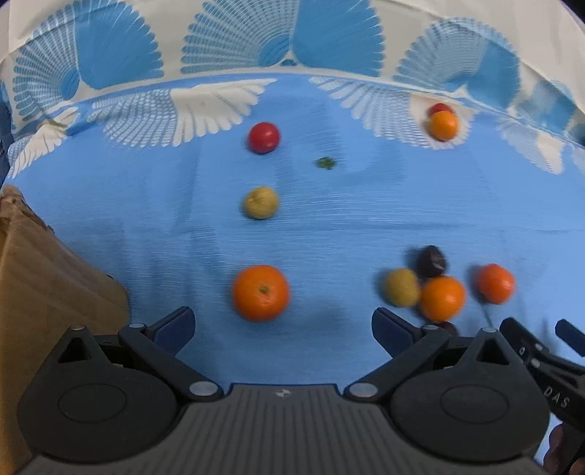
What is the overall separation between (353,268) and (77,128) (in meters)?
0.400

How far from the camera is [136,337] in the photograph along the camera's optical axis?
8.1cm

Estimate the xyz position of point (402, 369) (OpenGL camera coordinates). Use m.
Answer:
(0.033, -0.036, -0.067)

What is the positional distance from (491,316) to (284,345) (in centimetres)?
18.4

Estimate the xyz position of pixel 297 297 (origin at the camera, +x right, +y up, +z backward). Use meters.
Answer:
(0.008, -0.038, -0.192)

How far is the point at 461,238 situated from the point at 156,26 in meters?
0.421

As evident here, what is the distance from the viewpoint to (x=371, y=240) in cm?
21.4

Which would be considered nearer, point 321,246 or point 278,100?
point 321,246

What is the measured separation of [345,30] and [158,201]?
0.311 meters

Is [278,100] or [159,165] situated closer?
[159,165]

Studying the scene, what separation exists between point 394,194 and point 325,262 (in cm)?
9.8

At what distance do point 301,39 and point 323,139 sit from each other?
0.158m

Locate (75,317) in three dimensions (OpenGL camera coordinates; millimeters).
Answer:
(-115, -40, -113)

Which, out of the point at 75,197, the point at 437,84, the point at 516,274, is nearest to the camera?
the point at 516,274

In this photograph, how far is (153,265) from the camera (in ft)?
0.657

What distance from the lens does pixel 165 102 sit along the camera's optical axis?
0.901 ft

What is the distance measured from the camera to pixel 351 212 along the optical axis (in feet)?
0.738

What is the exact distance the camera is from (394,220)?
223mm

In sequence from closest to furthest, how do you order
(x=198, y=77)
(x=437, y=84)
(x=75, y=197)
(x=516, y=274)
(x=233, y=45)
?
(x=516, y=274)
(x=75, y=197)
(x=233, y=45)
(x=198, y=77)
(x=437, y=84)

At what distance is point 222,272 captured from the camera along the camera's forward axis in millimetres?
199

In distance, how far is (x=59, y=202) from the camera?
228 mm

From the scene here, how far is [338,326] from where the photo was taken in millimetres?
183

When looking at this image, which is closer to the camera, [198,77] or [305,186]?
[305,186]
